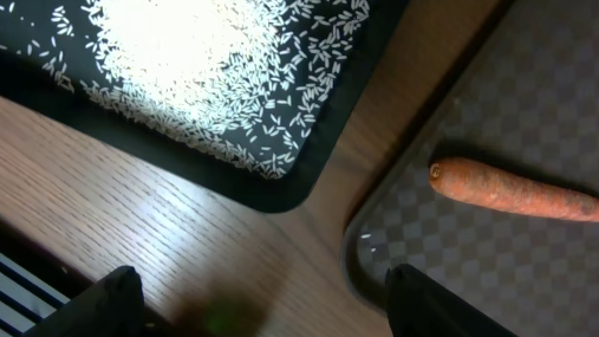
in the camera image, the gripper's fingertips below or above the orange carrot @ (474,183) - Below.
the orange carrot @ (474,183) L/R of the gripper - Right.
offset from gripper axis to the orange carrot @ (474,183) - Right by 13 centimetres, down by 5 centimetres.
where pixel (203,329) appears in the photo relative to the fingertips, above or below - Below.
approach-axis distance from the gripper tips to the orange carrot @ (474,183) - 13 centimetres.
